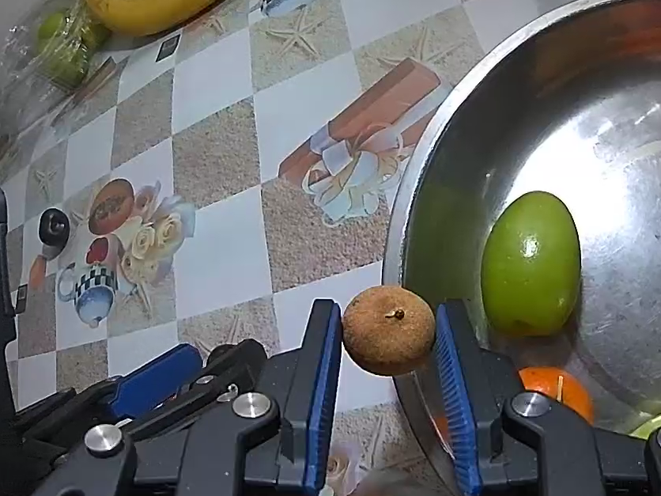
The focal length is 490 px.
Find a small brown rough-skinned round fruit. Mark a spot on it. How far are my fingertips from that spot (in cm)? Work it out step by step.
Where the fingertips would meet: pixel (386, 323), depth: about 12.9 cm
Small brown rough-skinned round fruit: pixel (387, 322), depth: about 12.5 cm
Ahead = object depth - fingertip depth = 12.5 - 12.9 = -0.4 cm
Right of the fingertips: about 0.0 cm
Down from the fingertips: about -0.2 cm
Straight-line distance = sqrt(ahead^2 + right^2 + down^2) = sqrt((-0.4)^2 + 0.0^2 + (-0.2)^2) = 0.4 cm
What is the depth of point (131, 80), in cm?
34.9
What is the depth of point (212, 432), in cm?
7.0
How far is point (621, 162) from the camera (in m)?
0.190
